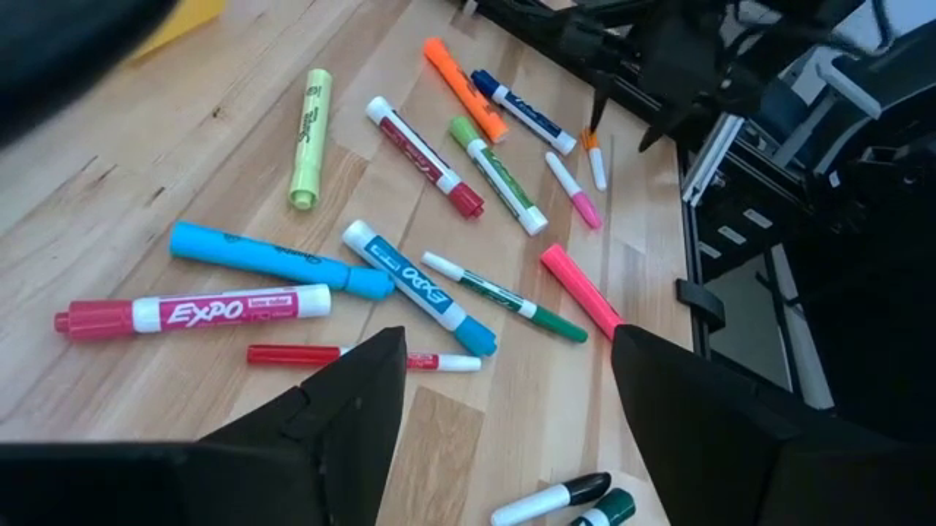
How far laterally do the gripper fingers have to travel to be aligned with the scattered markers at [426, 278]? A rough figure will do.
Left 0.04 m.

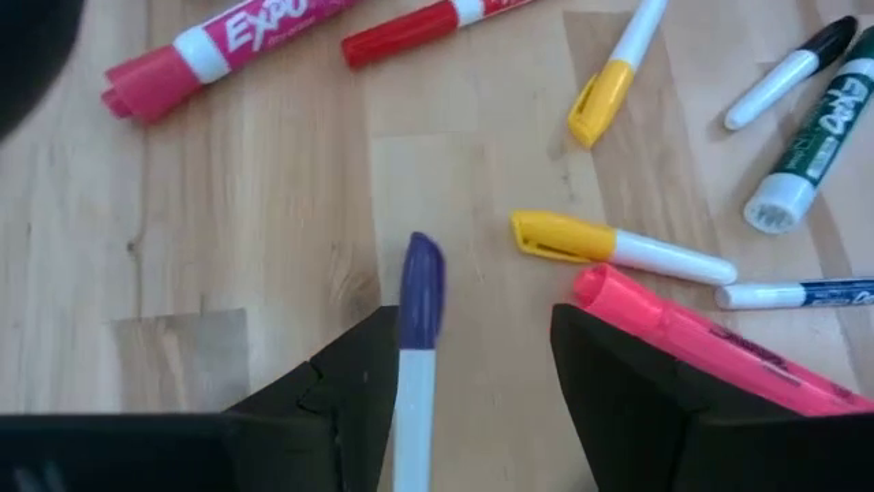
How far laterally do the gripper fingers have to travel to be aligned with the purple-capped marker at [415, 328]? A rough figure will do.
Left 0.02 m.

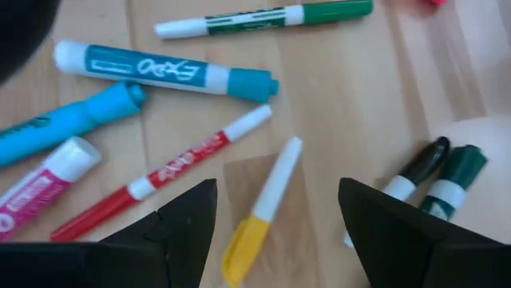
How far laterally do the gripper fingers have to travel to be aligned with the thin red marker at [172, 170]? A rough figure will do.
Left 0.06 m.

